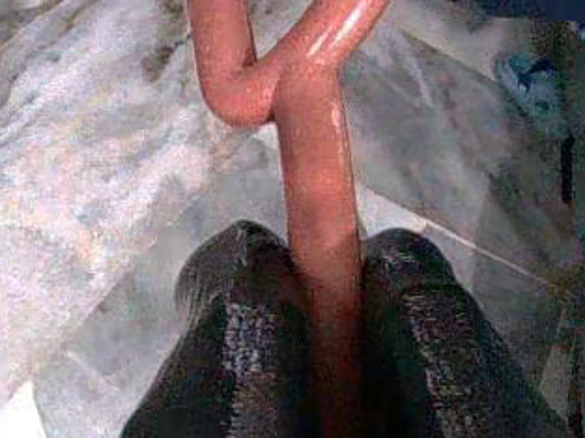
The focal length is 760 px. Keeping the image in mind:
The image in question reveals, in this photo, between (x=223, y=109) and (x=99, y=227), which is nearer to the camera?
(x=223, y=109)

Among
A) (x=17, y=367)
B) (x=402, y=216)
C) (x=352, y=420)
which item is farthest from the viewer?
(x=402, y=216)

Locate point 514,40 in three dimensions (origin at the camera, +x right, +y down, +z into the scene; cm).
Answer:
(36.0, -28.9, 124.9)

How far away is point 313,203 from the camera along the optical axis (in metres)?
0.084

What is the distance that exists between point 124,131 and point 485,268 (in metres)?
0.497

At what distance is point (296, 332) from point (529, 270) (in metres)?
1.017

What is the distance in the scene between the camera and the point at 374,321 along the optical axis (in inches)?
3.01

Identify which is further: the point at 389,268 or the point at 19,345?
the point at 19,345

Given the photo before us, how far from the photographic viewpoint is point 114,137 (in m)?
0.910

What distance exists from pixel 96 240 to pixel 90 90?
0.667ft

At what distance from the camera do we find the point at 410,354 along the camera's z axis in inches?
2.71

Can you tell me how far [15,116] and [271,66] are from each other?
859 mm

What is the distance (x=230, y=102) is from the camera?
92 millimetres

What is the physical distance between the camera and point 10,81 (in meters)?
0.896

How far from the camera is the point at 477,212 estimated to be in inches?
41.40

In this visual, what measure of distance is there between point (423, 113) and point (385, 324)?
3.468 ft

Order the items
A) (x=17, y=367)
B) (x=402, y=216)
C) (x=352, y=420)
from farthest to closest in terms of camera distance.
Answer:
1. (x=402, y=216)
2. (x=17, y=367)
3. (x=352, y=420)

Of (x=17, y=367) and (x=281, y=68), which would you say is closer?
(x=281, y=68)

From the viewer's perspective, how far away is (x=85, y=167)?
0.878 meters

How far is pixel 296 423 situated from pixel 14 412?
0.750m

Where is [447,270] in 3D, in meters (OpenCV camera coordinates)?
(0.016, 0.006, 0.081)

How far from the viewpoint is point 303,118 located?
0.281 feet

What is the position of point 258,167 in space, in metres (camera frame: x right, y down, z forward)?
(-0.042, -0.064, 0.963)
